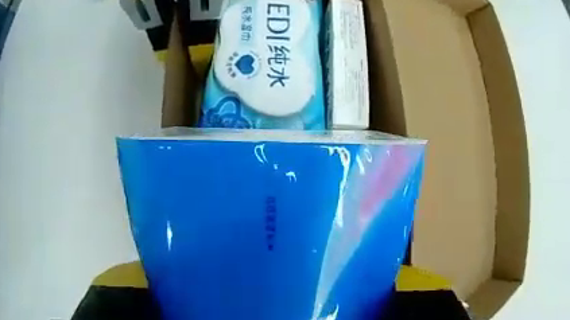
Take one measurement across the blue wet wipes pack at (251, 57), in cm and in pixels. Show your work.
Real span ≈ 8.2 cm
Edges: (213, 56), (321, 60)
Apparent span = √((321 − 213)² + (60 − 56)²) = 108 px
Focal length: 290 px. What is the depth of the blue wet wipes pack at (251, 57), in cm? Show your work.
Distance from the camera = focal length × real span / apparent span = 290 × 8.2 / 108 = 22.0 cm
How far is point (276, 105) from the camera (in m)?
0.196
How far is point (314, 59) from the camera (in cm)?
20.9
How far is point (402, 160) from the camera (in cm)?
7.8
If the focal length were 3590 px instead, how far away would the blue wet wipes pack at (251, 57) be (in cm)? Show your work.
Distance from the camera = focal length × real span / apparent span = 3590 × 8.2 / 108 = 272.6 cm
